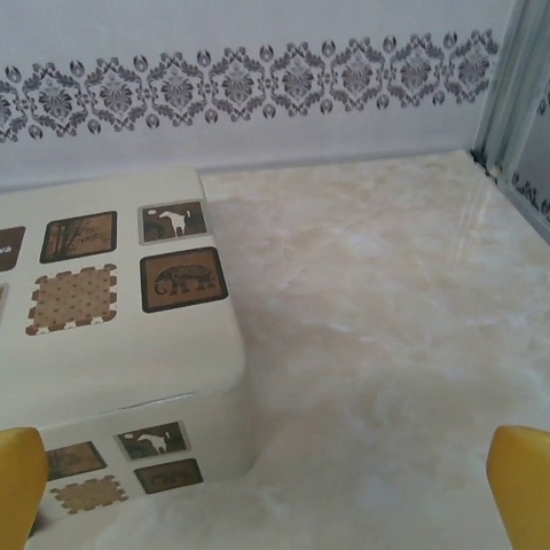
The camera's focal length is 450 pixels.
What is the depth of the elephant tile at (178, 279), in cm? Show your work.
Actual size ≈ 3.9 cm
Endpoints: (141, 286), (222, 271)
Size in the image = √((222 − 141)² + (286 − 271)²) = 82 px
Distance = focal length × actual size / size in the image = 450 × 3.9 / 82 = 21.4 cm
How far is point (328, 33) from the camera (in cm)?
42.3
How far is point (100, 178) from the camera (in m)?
0.49
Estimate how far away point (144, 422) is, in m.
0.18
